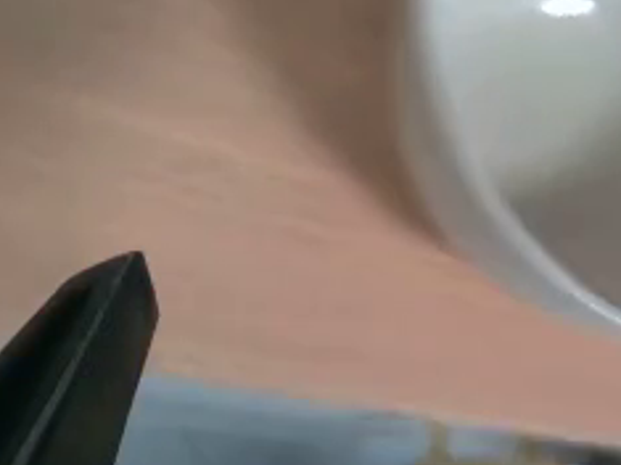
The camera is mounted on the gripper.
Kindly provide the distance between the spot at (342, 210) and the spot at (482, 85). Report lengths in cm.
5.5

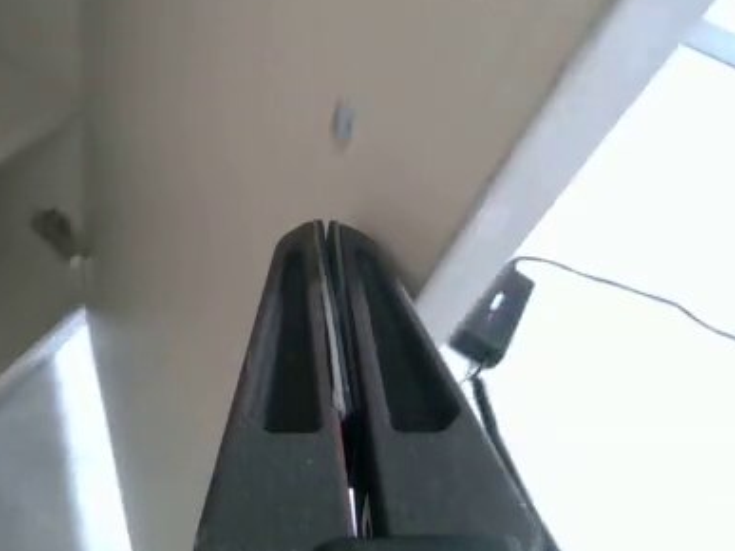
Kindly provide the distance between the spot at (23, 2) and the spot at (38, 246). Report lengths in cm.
30.1

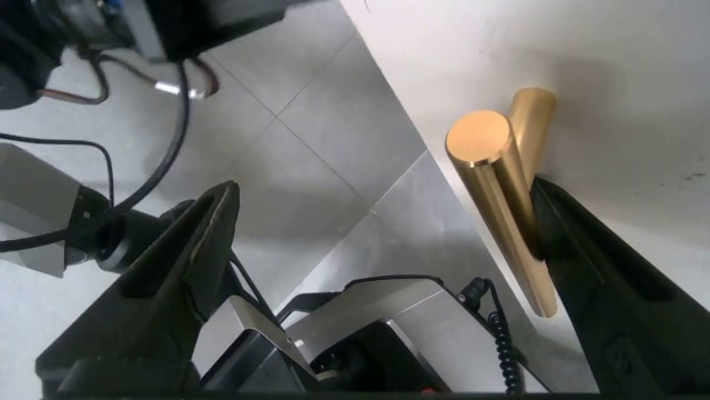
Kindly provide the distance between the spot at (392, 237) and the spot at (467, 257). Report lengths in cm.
19.2

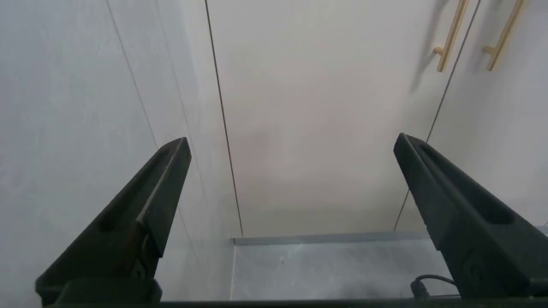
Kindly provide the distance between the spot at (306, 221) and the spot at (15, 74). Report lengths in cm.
62.4

